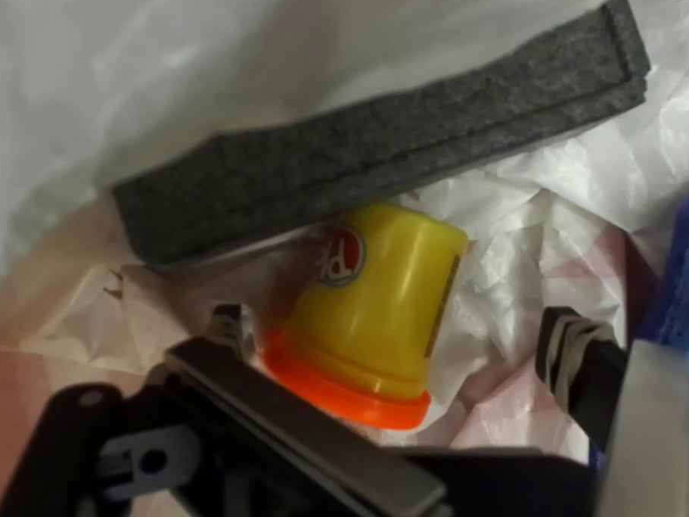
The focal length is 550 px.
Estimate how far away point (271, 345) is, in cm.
16.8
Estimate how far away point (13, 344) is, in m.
0.184
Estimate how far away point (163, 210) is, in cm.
13.2
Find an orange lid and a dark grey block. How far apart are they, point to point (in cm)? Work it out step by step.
Orange lid: at (367, 409), depth ≈ 14.9 cm
Dark grey block: at (263, 181), depth ≈ 13.2 cm
Gap in the image plane ≈ 6.5 cm
Depth gap = 14.9 - 13.2 = 1.7 cm
Total distance = sqrt(gap in the image plane^2 + depth gap^2) = sqrt(6.5^2 + 1.7^2) = 6.7 cm
